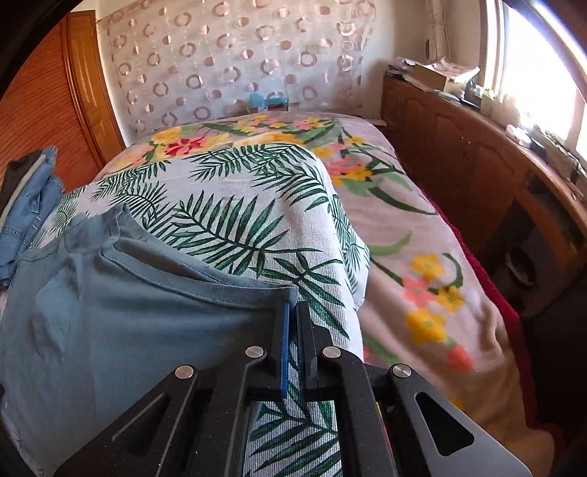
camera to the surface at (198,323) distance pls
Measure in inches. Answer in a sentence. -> The surface at (198,323) lies at roughly 5.6 in from the camera.
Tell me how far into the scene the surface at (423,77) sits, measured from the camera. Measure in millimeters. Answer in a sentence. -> The estimated depth of the surface at (423,77) from the camera is 1006 mm.
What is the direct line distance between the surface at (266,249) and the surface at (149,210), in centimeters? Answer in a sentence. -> The distance separating the surface at (266,249) and the surface at (149,210) is roughly 16.1 cm.
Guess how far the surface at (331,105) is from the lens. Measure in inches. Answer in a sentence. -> The range from the camera to the surface at (331,105) is 65.3 in.
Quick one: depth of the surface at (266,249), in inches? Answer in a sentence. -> The surface at (266,249) has a depth from the camera of 7.2 in.
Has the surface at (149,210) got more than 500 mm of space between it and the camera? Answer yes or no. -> No.
